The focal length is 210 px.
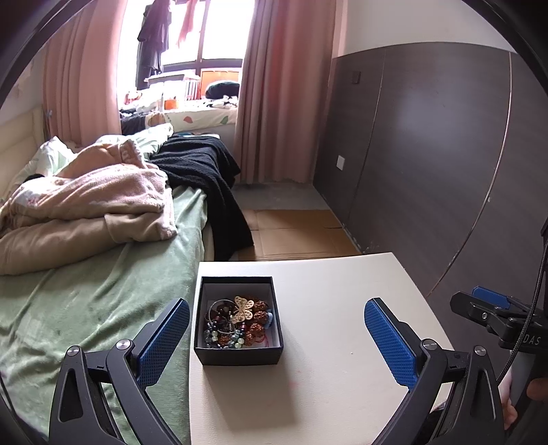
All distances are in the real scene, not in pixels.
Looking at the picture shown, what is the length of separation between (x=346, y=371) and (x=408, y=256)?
2.364 feet

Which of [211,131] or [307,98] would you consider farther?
[211,131]

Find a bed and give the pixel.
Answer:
[86, 291]

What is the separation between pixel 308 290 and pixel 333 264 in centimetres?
9.3

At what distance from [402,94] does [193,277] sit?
1083 mm

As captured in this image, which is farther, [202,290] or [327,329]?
[327,329]

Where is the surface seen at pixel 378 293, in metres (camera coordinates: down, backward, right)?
(0.106, -0.362, 0.198)

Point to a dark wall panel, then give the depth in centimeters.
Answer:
(445, 154), 53.4 centimeters

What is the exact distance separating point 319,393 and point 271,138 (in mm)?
1583

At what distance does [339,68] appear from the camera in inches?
43.94

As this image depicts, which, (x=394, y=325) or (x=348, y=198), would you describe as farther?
(x=348, y=198)

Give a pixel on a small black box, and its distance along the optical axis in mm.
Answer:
[236, 354], 213 mm

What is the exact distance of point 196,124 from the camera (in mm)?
1379

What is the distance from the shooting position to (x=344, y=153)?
126.3cm

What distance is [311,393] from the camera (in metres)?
0.216

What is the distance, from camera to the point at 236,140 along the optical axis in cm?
139.8

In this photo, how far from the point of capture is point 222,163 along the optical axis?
1.068 meters

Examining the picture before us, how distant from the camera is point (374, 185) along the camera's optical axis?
1001 mm

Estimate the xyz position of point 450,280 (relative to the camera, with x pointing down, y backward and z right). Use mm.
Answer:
(151, -549, 620)

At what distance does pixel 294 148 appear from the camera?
154.7 cm

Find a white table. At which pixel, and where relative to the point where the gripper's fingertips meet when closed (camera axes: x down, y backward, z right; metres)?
[336, 329], offset (0.108, -0.170, 0.095)
